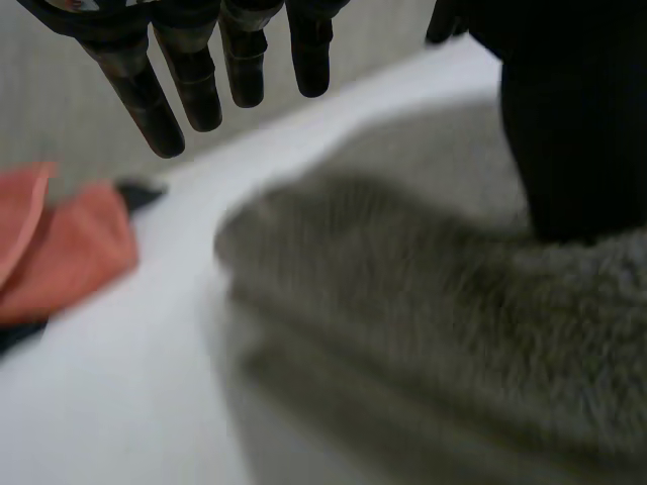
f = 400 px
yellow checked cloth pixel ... No yellow checked cloth visible
which farther pixel (x=24, y=17) or pixel (x=338, y=40) ... Pixel (x=338, y=40)
3D dist pixel (x=345, y=53) to pixel (x=463, y=61) ... 225 millimetres
